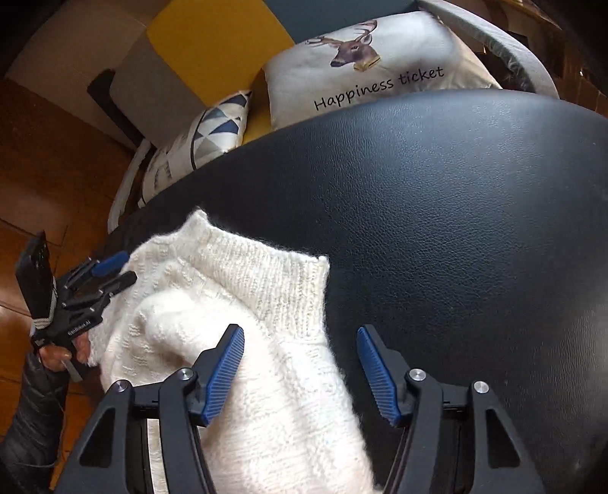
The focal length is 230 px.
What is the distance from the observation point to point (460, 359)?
9.9 cm

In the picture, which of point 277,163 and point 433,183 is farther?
point 277,163

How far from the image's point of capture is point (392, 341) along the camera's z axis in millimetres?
122

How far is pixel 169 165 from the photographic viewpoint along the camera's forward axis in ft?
2.00

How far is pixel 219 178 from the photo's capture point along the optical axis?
10.51 inches

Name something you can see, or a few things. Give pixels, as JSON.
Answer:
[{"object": "dark puffy sleeve", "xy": [34, 418]}]

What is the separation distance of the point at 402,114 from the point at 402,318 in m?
0.17

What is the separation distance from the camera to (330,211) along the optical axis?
17.1 cm

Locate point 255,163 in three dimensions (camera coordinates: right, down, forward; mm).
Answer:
(-48, -111, 239)

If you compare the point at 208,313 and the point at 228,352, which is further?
the point at 208,313

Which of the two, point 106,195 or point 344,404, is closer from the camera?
point 344,404

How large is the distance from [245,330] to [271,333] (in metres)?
0.02

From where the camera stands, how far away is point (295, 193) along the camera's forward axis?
7.65 inches

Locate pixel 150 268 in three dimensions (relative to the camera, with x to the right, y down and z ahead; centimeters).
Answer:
(-15.4, 0.4, 20.9)

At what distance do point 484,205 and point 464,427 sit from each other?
13.1cm

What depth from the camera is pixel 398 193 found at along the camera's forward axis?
0.15 m

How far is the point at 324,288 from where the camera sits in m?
0.15

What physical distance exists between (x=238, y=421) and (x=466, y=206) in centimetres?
18.9
